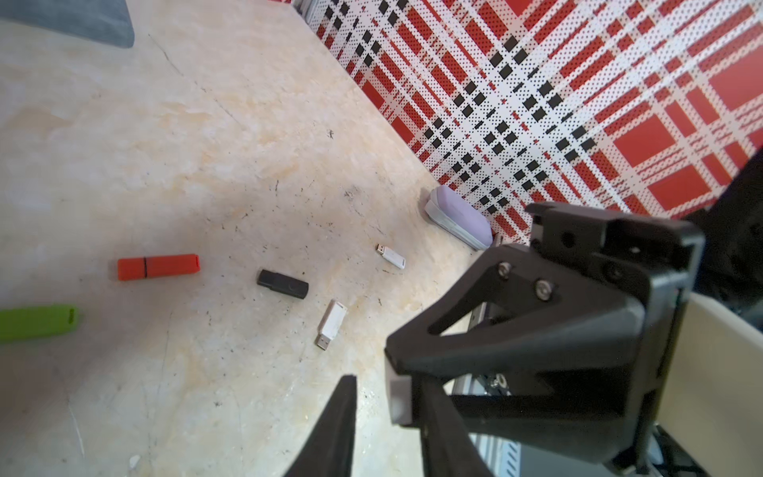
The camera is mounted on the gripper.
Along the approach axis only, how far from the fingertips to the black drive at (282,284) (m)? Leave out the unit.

0.178

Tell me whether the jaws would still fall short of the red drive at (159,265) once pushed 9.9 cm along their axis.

yep

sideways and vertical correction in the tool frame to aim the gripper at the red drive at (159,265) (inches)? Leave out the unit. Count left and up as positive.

[7.9, -1.6]

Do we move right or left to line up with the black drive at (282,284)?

left

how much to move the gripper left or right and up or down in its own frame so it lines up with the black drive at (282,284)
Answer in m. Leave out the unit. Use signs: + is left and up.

[0.114, -0.090]

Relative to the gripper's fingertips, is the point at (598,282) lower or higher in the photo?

higher

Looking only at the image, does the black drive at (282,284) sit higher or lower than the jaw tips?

higher

